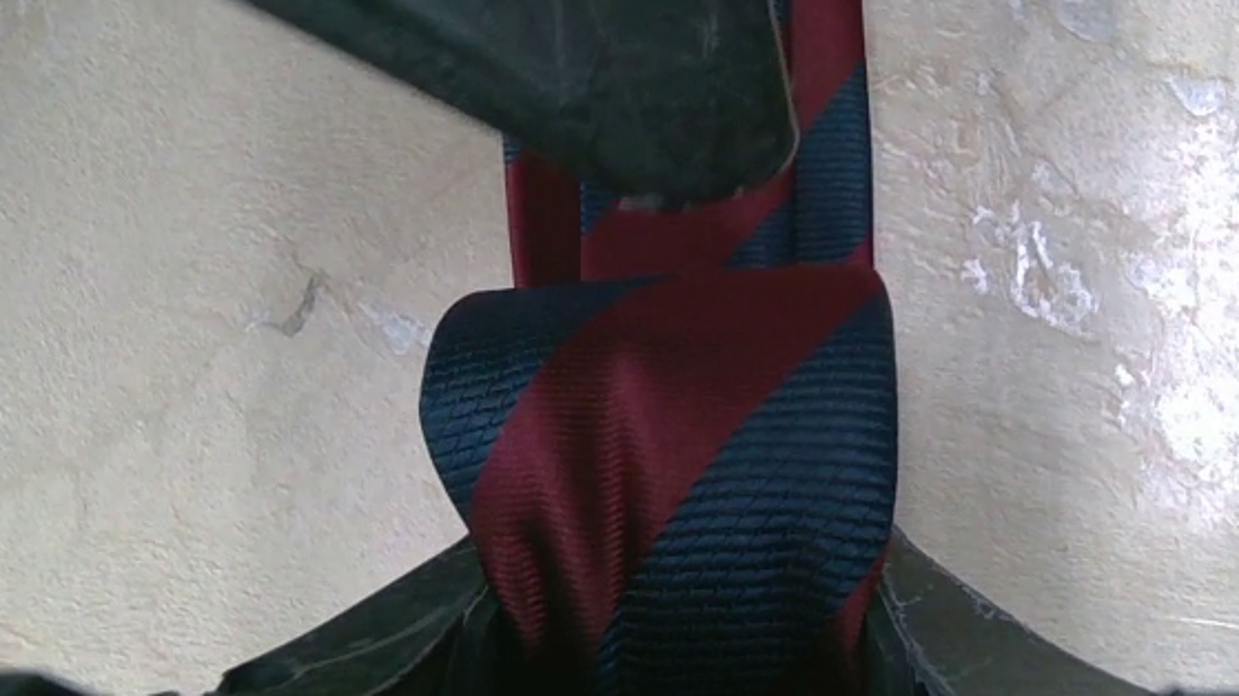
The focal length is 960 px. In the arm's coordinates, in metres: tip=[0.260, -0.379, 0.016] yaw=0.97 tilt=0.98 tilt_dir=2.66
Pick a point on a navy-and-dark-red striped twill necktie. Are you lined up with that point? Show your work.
Navy-and-dark-red striped twill necktie: pixel (659, 391)
Spot straight below the gripper: (717, 483)
Error right in the picture ≈ 0.007 m (measured parallel to the ground, though from here the point appears left of the landing spot)
Error up in the picture ≈ 0.011 m
Picture right, in the arm's axes = (cos(yaw), sin(yaw)) = (cos(0.97), sin(0.97)) = (0.565, 0.825)
Picture up, in the arm's axes = (-sin(yaw), cos(yaw)) = (-0.825, 0.565)
Move = error right × picture right + error up × picture up = 0.007 × (0.565, 0.825) + 0.011 × (-0.825, 0.565) = (-0.005, 0.012) m
Goal = tip + move = (0.260, -0.379) + (-0.005, 0.012) = (0.255, -0.367) m
Distance to move = √((-0.005)² + 0.012²) = 0.013 m
Lined up (within 0.02 m)? 0.013 < 0.02, so yes
